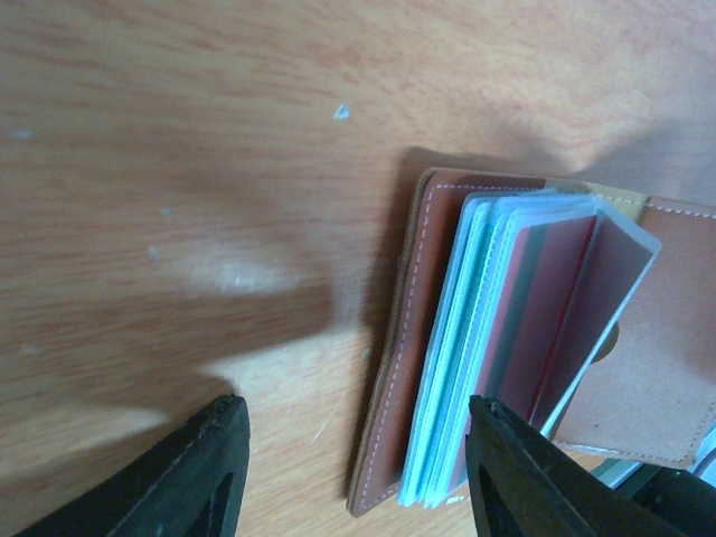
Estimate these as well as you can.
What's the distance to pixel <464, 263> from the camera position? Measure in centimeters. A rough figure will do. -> Around 10 centimeters.
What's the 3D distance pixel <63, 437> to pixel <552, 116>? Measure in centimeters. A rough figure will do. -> Roughly 14 centimeters.
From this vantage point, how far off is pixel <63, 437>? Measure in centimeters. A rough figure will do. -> Estimated at 8 centimeters.
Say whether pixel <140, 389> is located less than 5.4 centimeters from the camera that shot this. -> Nope
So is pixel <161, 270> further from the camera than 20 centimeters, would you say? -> Nope
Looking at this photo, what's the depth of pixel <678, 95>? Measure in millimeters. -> Looks like 172 millimeters.
